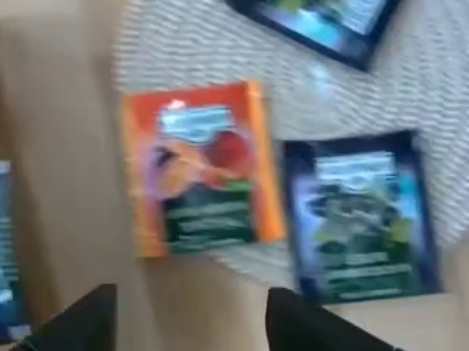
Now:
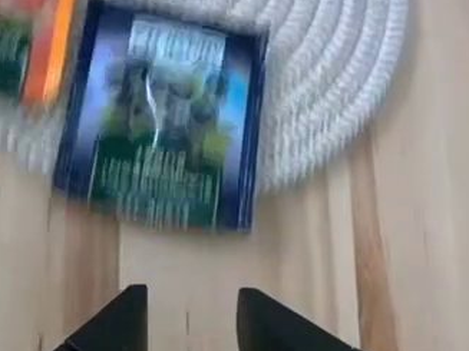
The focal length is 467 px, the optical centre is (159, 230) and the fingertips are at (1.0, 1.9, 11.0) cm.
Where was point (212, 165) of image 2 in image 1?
[404, 253]
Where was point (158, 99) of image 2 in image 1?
[351, 215]
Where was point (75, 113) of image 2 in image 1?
[296, 243]
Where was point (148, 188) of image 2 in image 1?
[363, 284]
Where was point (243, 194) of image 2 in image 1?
[432, 265]
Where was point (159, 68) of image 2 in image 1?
[346, 191]
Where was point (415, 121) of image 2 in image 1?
out of view
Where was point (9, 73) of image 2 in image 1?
[243, 229]
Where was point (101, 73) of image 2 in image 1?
[304, 208]
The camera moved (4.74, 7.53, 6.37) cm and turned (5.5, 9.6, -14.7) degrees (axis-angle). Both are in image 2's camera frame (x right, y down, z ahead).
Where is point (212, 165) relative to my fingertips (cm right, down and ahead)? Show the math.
Same point in image 1: (404, 253)
Lens distortion: small
Corrected for the turn = (404, 253) rotated by (-5.5, -9.6, 14.7) degrees = (297, 344)
Disparity in y = 344 − 165 = 179 px
Pixels from centre = 344 − 230 = 114 px
Depth = (focal length × move down − pixels from centre × move ahead) / disparity = (467 × 7.53 − 114 × 6.37) / 179 = (3516.51 − 726.18) / 179 = 2790.33 / 179 = 15.6 cm
Right of the camera = (x − centre x) × depth / focal length = (212 − 159) × 15.6 / 467 = 1.8 cm
Down from the camera = (y − centre y) × depth / focal length = (165 − 230) × 15.6 / 467 = -2.2 cm
Offset = (right, down, depth) − fingertips = (1.8, -2.2, 15.6) − (1.0, 1.9, 11.0) = (0.8, -4.1, 4.6) cm
Between the fingers? no
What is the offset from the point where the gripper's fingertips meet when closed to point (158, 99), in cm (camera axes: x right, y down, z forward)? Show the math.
Same point in image 1: (351, 215)
Lens distortion: small
Corrected for the turn = (351, 215) rotated by (-5.5, -9.6, 14.7) degrees = (258, 296)
Disparity in y = 296 − 99 = 197 px
Pixels from centre = 296 − 230 = 66 px
Depth = (focal length × move down − pixels from centre × move ahead) / disparity = (467 × 7.53 − 66 × 6.37) / 197 = (3516.51 − 420.42) / 197 = 3096.09 / 197 = 15.7 cm
Right of the camera = (x − centre x) × depth / focal length = (158 − 159) × 15.7 / 467 = 0.0 cm
Down from the camera = (y − centre y) × depth / focal length = (99 − 230) × 15.7 / 467 = -4.4 cm
Offset = (right, down, depth) − fingertips = (0.0, -4.4, 15.7) − (1.0, 1.9, 11.0) = (-1.0, -6.3, 4.7) cm
Between the fingers? no
